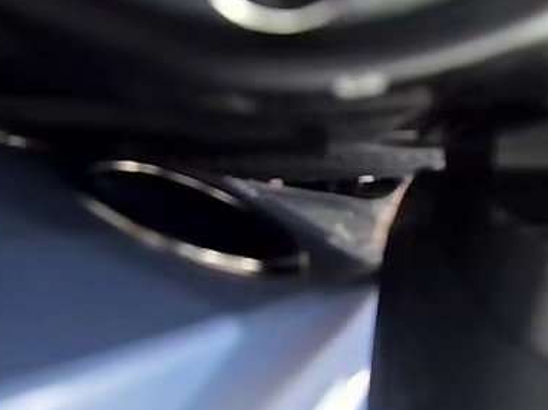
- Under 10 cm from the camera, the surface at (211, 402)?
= Yes
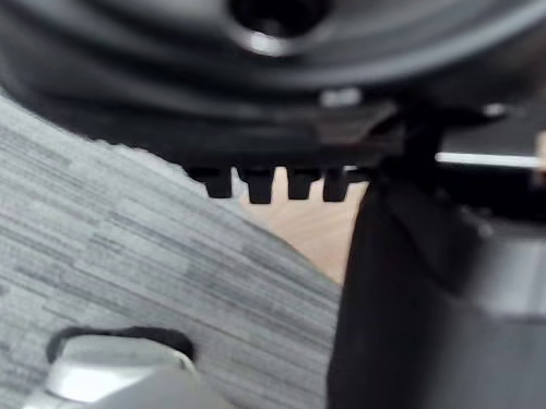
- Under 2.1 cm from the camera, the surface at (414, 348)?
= No
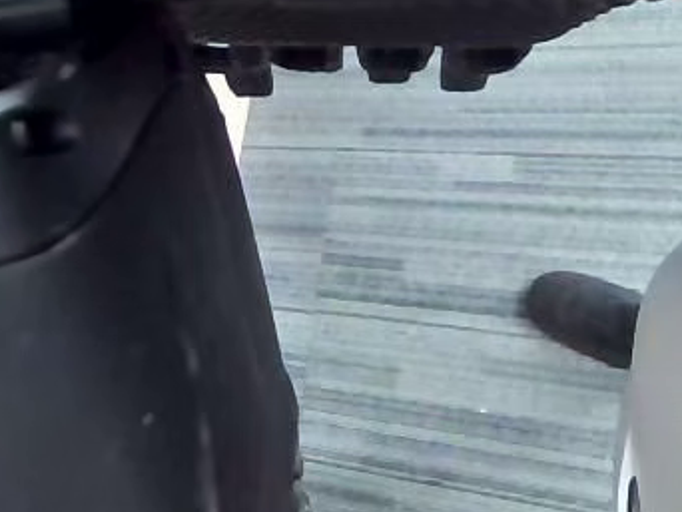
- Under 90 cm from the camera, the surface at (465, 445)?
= Yes
